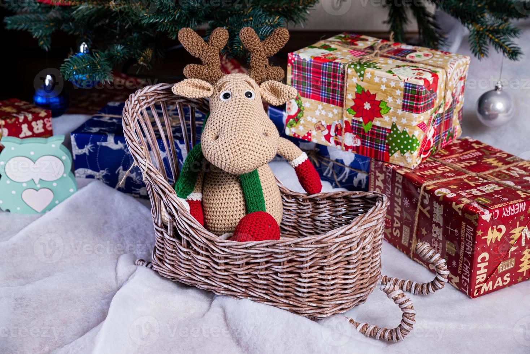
(1) 100 mm wide hole, the blue gift box with reindeer print near <114, 151> pass or not
(yes/no)
Solution: No.
(2) How far is the wicker sleigh basket near <271, 266> away from the knitted moose toy near <238, 140>?
Solution: 151 mm.
(3) What's the real length of the wrapped gift box near <377, 97>, longest dimension?
Solution: 250 mm.
(4) How far away does the wicker sleigh basket near <271, 266> sit from the point where this was shot?
Solution: 915 mm.
